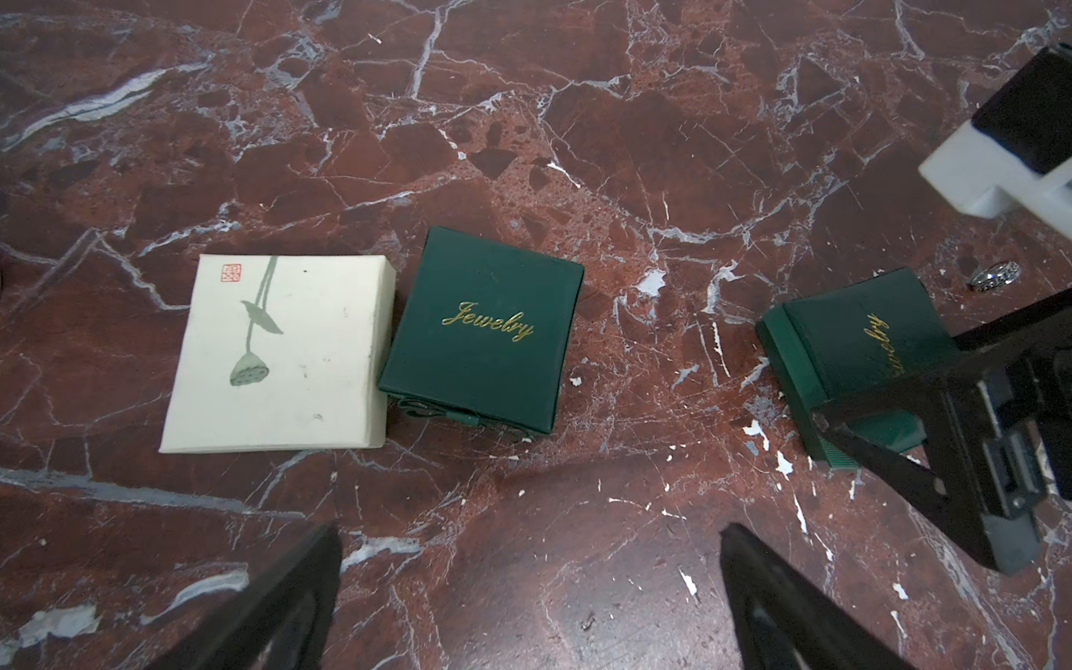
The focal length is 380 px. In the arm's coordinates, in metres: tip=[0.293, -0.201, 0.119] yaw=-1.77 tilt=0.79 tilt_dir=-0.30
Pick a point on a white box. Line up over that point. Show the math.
White box: at (279, 354)
Where the gripper would land: (513, 504)
Offset right in the image ≈ -0.112 m
Offset up in the image ≈ 0.063 m
Image right, in the arm's axes = (cos(yaw), sin(yaw)) = (cos(-1.77), sin(-1.77)) = (-0.198, -0.980)
Image up, in the arm's axes = (-sin(yaw), cos(yaw)) = (0.980, -0.198)
Move = offset right · image right + offset up · image up = -0.112 · (-0.198, -0.980) + 0.063 · (0.980, -0.198) = (0.084, 0.097) m
Target = tip + move = (0.293, -0.201) + (0.084, 0.097) = (0.377, -0.104) m
Length of the move = √(0.084² + 0.097²) = 0.128 m
Lined up before moving (within 0.02 m)? 0.128 ≥ 0.02, so no
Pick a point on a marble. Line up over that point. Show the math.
Marble: at (639, 145)
Where the gripper would land: (513, 504)
Offset right in the image ≈ 0.085 m
Offset up in the image ≈ 0.220 m
Image right, in the arm's axes = (cos(yaw), sin(yaw)) = (cos(-1.77), sin(-1.77)) = (-0.198, -0.980)
Image up, in the arm's axes = (-sin(yaw), cos(yaw)) = (0.980, -0.198)
Move = offset right · image right + offset up · image up = 0.085 · (-0.198, -0.980) + 0.220 · (0.980, -0.198) = (0.199, -0.127) m
Target = tip + move = (0.293, -0.201) + (0.199, -0.127) = (0.492, -0.328) m
Length of the move = √(0.199² + (-0.127)²) = 0.236 m
Lined up before moving (within 0.02 m)? 0.236 ≥ 0.02, so no
